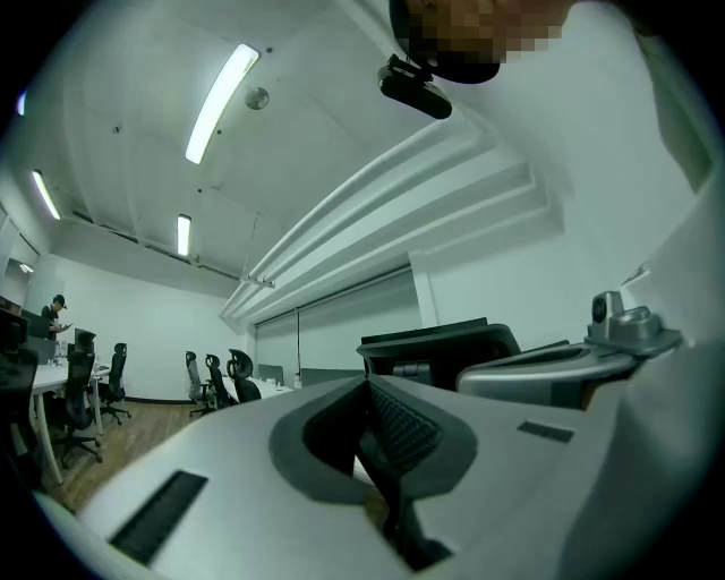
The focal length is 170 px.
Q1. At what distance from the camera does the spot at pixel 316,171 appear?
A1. Depth: 176 cm.

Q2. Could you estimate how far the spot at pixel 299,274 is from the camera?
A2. 177 cm from the camera.

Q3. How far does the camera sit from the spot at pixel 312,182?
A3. It's about 189 cm away.

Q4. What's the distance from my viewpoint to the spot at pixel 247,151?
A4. I'd estimate 139 cm.

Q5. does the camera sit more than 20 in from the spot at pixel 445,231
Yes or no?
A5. Yes

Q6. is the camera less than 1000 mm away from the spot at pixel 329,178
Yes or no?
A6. No

